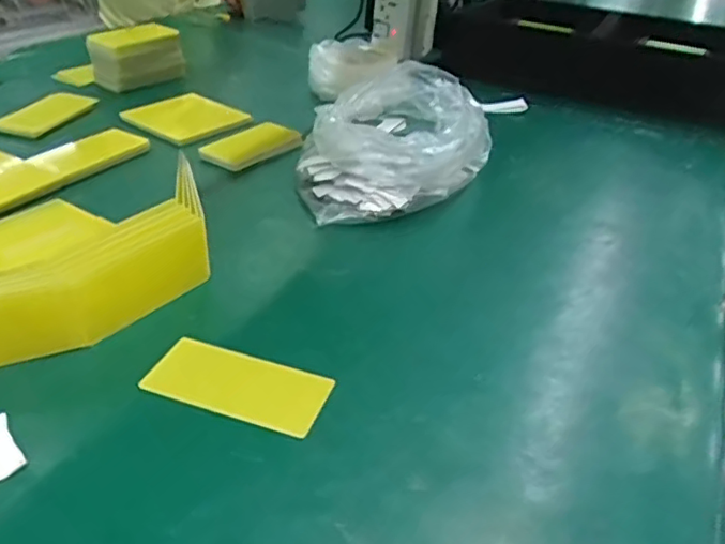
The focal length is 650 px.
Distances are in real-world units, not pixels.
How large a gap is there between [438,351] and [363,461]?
0.456ft

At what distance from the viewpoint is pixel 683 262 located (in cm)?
71.1

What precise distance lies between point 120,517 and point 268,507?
0.092m

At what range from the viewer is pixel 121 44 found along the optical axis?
102.4cm

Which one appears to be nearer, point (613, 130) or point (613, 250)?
point (613, 250)

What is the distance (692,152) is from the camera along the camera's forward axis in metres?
1.019

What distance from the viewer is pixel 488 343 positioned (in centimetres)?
56.7

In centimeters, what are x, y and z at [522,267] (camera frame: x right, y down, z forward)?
(16.9, -0.5, 68.6)

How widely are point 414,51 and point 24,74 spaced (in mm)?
702

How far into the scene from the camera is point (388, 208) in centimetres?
75.6

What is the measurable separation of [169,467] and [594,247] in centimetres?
52.9

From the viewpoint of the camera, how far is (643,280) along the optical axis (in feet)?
2.247

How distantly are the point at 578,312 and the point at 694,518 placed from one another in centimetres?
22.4

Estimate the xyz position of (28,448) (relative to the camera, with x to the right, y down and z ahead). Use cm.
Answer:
(-22.9, 12.1, 44.5)

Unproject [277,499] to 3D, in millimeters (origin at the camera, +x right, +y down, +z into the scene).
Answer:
(-56, 151, 429)

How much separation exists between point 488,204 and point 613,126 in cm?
40.2

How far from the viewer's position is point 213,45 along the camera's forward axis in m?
1.442

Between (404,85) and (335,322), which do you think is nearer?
(335,322)

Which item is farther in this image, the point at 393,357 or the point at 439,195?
the point at 439,195

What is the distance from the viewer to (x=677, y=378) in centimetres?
54.4

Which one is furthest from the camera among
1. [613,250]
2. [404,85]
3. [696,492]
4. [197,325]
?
[404,85]

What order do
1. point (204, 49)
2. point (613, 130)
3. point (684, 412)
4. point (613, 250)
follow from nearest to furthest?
point (684, 412) < point (613, 250) < point (613, 130) < point (204, 49)

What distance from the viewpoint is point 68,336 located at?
525mm
